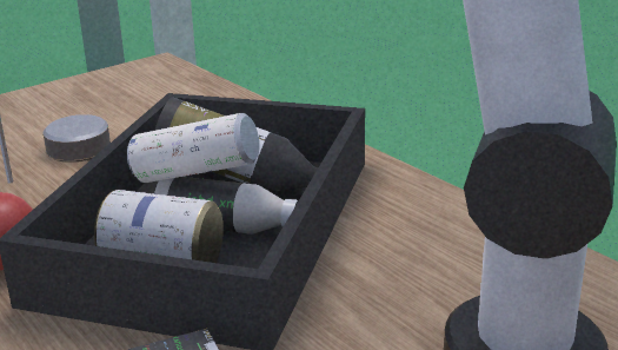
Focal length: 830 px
Operator: Which of these two is further from the camera: the can at x=75, y=138, the bottle at x=233, y=202?
Options: the can | the bottle
Robot: the can
Operator: What depth would a depth sensor at the camera report for the spot at x=490, y=26?
Options: 11.3 inches | 21.6 inches
Robot: 21.6 inches
Operator: The spot at x=556, y=103 is how far from the camera?
Options: 46.8 inches | 32.0 inches | 68.2 inches | 22.0 inches
Robot: 22.0 inches
Operator: What distance separates the spot at x=387, y=145 from the camera?
Options: 25.2 inches | 54.0 inches | 115.7 inches
Robot: 115.7 inches
Operator: is the spot at x=559, y=176 more distant from the lens than the spot at x=99, y=124
Options: No | Yes
Robot: No
Operator: How far apart, point to point, are the spot at x=349, y=126 and the can at x=75, y=138?
Options: 23.7 inches | 14.0 inches
Robot: 14.0 inches
